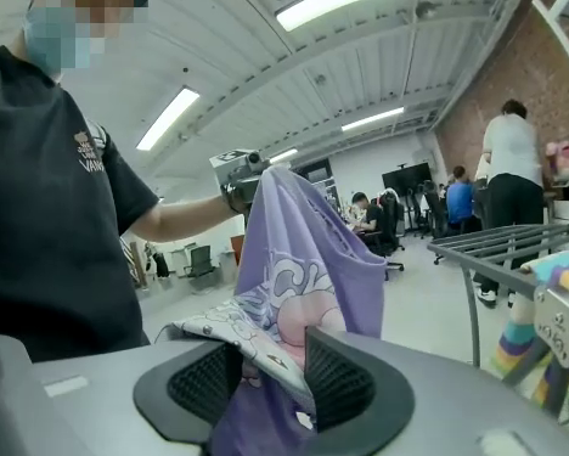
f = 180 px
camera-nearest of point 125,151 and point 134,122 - Point 134,122
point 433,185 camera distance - 7 ft
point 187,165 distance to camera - 12 ft
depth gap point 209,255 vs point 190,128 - 4 ft
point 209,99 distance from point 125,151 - 6 ft
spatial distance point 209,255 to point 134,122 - 9 ft
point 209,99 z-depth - 7 ft
